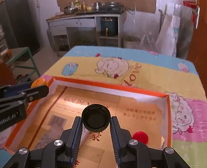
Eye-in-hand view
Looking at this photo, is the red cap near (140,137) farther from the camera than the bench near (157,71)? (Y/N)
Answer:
N
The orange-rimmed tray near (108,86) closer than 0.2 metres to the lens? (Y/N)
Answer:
N
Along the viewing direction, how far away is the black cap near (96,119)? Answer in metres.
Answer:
0.119 metres
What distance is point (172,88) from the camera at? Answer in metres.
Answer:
0.294 metres
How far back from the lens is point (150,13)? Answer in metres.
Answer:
1.555 metres
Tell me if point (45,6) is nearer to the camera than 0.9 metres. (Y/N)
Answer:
N
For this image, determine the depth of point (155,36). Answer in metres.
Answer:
1.738 metres
